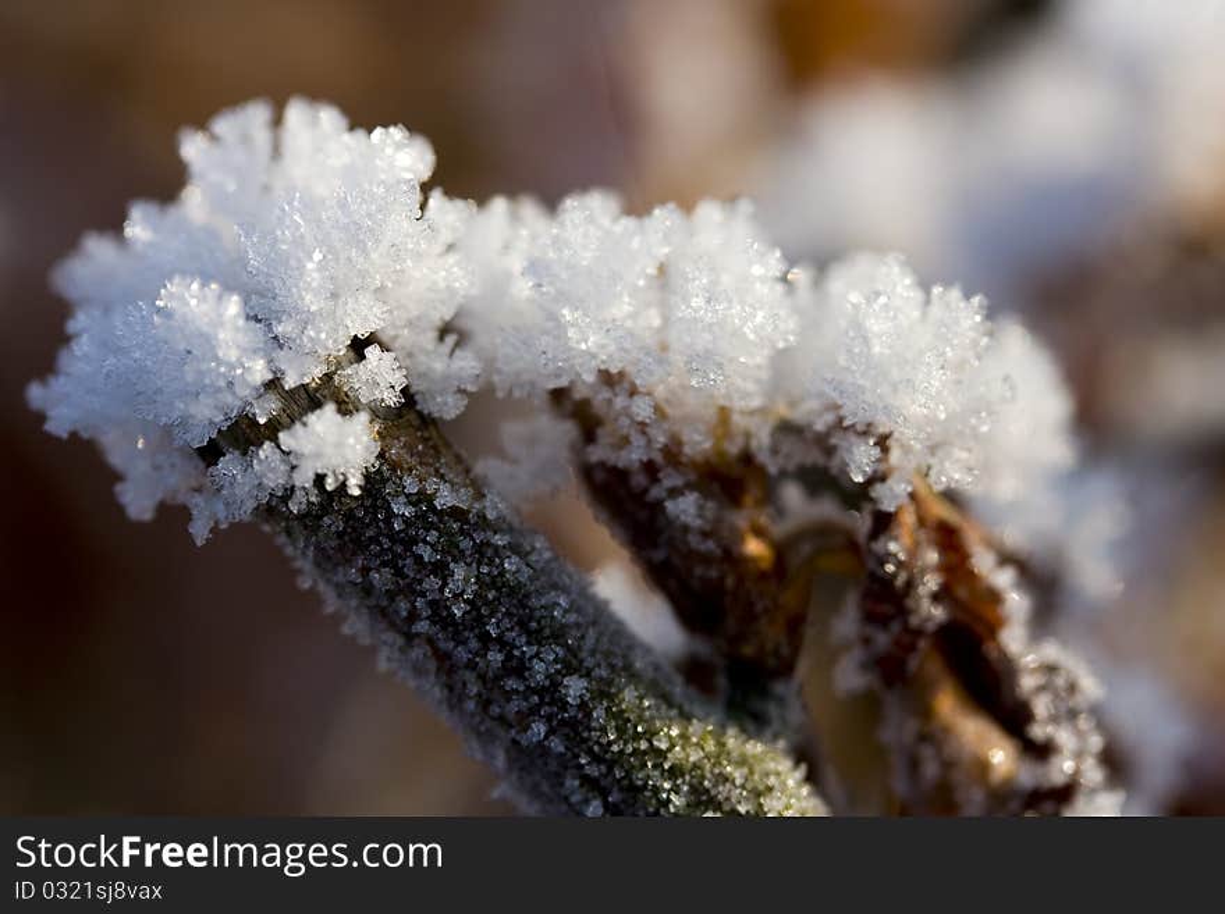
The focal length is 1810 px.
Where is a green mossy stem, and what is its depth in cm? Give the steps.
Position in the image: (518, 640)
Opposite edges: (234, 427), (823, 811)
Apparent size = √((823 − 234)² + (811 − 427)²) = 703 px
True size ≈ 2.3 cm
Distance = focal length × true size / apparent size = 1810 × 2.3 / 703 = 5.9 cm
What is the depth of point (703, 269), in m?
0.061
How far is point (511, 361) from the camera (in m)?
0.061
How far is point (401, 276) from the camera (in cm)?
5.9
